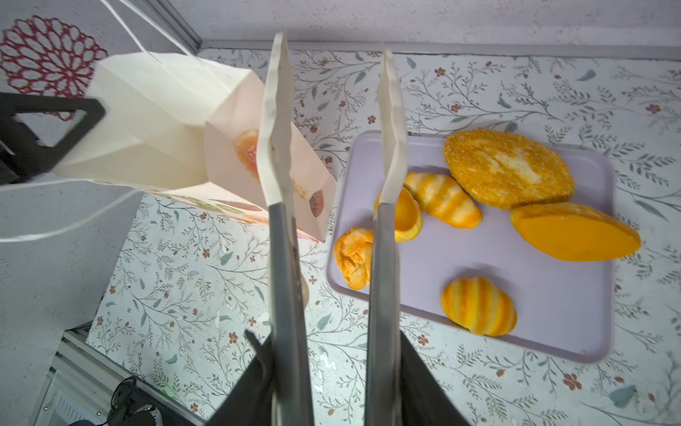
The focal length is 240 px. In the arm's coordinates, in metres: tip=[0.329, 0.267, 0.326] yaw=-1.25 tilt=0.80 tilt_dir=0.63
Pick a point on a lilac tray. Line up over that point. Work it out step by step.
Lilac tray: pixel (561, 293)
Where the gripper would land: (335, 343)
Gap right in the image ≈ 0.224 m
Gap up in the image ≈ 0.007 m
Image right, in the arm's axes = (cos(yaw), sin(yaw)) = (cos(-1.25), sin(-1.25)) = (0.315, -0.949)
Image up, in the arm's axes = (-sin(yaw), cos(yaw)) = (0.949, 0.315)
Move = gap right × image right + gap up × image up = 0.224 × (0.315, -0.949) + 0.007 × (0.949, 0.315) = (0.077, -0.210) m
Target = tip + move = (0.329, 0.267) + (0.077, -0.210) = (0.406, 0.057) m
Distance to move = √(0.077² + (-0.210)²) = 0.224 m
Lined up before the move (within 0.02 m)? 0.224 ≥ 0.02, so no
